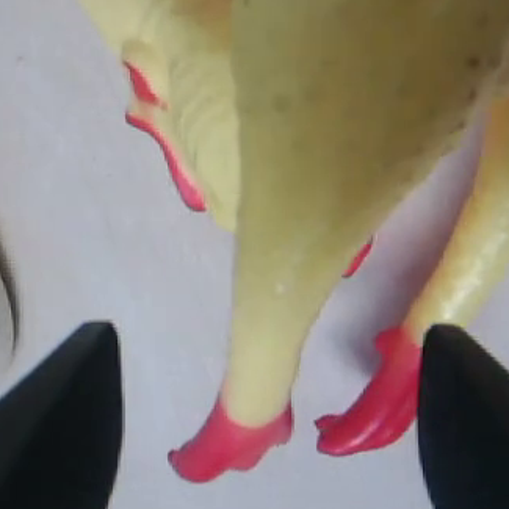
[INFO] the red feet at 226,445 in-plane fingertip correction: Left by 0.9 centimetres, down by 3.2 centimetres
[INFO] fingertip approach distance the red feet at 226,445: 2.2 centimetres
